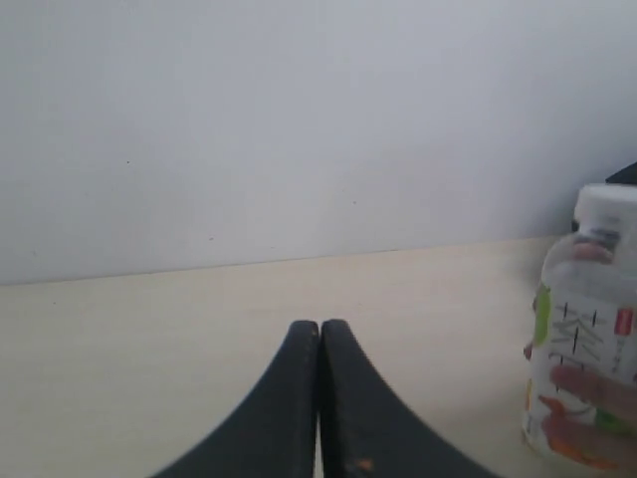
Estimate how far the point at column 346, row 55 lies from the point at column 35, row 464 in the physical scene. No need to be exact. 53 centimeters
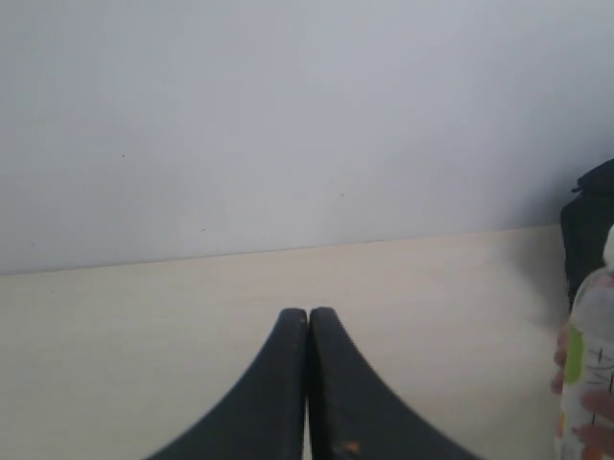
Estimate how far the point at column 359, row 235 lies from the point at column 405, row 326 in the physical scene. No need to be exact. 23 centimeters
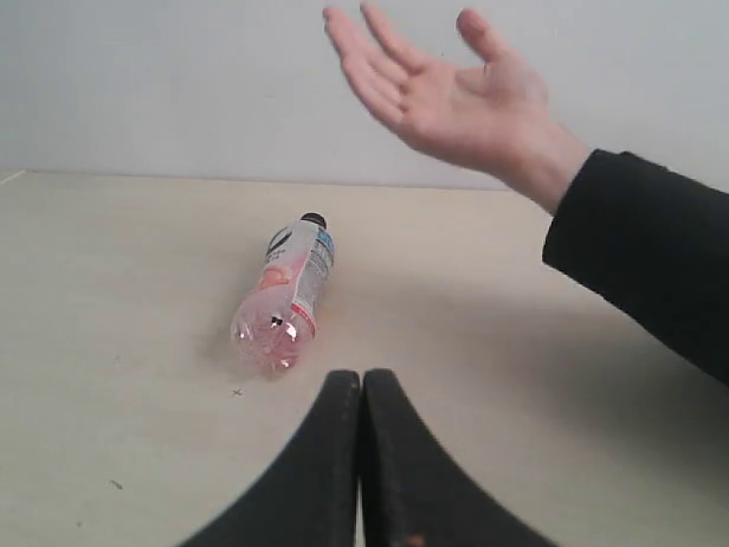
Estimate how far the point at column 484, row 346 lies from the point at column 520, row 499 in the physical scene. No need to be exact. 14 centimeters
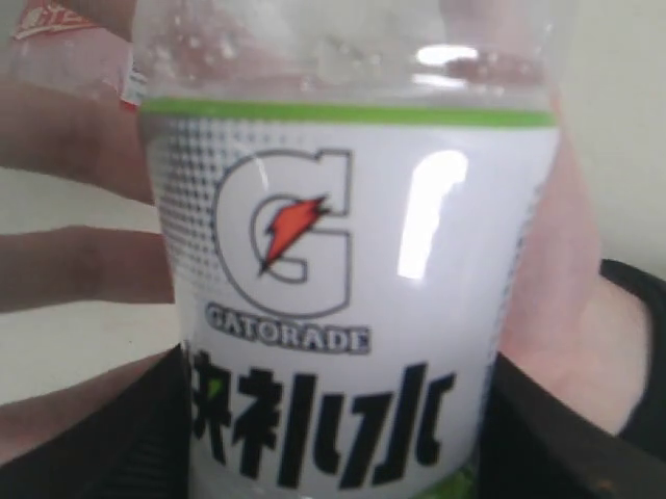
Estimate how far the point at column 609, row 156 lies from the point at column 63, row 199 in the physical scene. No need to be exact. 28 centimeters
